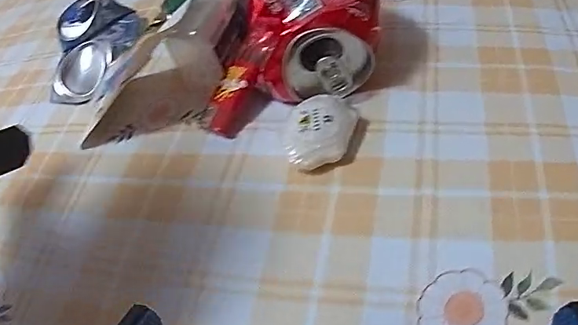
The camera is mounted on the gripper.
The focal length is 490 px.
(1) In a mirror-image copy of this photo, is the crushed red can at pixel 315,18 to the right or left of the crushed blue can at pixel 91,45?
Solution: Left.
(2) If the items were listed from top to bottom as they appear in the image, would the white lid come after the crushed blue can at pixel 91,45?
Solution: Yes.
(3) To crop this photo so the white lid stays in but the crushed blue can at pixel 91,45 is cut off, which side should I trim from, left or right?
Solution: Left.
